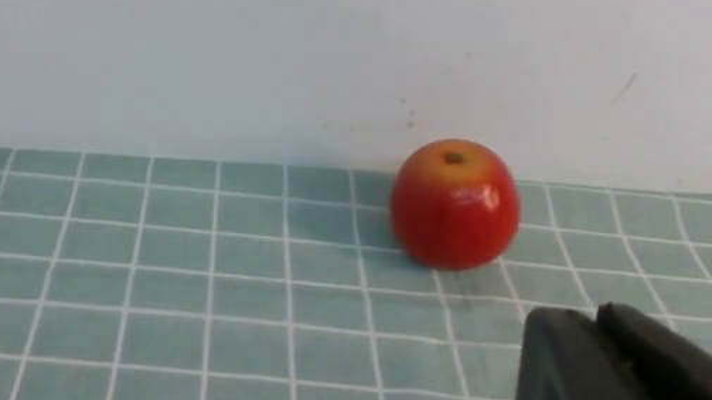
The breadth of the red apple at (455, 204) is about 7.6 centimetres.
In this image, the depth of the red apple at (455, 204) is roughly 50.6 centimetres.
